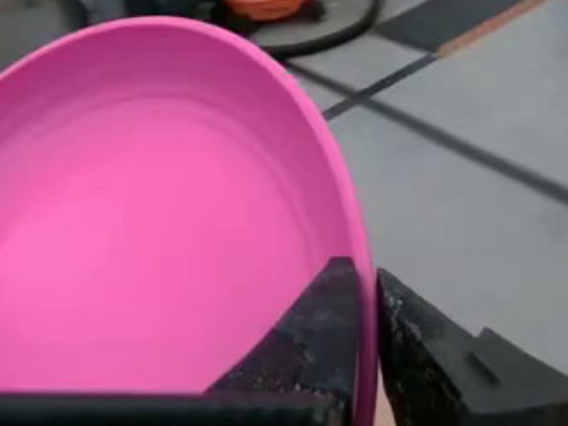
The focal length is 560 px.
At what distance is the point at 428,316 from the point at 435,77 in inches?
85.95

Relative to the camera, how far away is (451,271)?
144.0 cm

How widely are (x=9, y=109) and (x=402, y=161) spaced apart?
5.432ft

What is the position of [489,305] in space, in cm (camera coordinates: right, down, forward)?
(49.7, 22.3, 134.9)

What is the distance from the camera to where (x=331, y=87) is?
2179 mm

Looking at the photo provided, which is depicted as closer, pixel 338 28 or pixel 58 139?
pixel 58 139

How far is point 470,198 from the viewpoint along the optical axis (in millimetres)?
1618

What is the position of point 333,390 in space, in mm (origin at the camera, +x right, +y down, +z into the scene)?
(5, 19, 60)

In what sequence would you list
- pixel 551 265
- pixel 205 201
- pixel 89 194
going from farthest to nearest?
pixel 551 265 → pixel 89 194 → pixel 205 201

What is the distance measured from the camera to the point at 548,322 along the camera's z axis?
128.6 cm

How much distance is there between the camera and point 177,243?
174 millimetres

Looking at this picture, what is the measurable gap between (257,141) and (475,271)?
1.366 metres

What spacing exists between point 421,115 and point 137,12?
1.411 metres

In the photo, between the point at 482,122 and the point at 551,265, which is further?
the point at 482,122

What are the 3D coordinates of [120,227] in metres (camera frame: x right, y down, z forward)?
(-0.054, 0.005, 0.186)

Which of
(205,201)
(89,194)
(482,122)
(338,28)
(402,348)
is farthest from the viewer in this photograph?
(338,28)

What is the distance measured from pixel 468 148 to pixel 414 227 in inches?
15.54

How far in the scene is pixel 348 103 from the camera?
208.0cm

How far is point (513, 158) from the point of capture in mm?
1712

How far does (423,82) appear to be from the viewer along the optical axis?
210.0 cm

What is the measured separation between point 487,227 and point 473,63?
2.967 feet

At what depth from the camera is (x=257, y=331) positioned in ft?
0.478
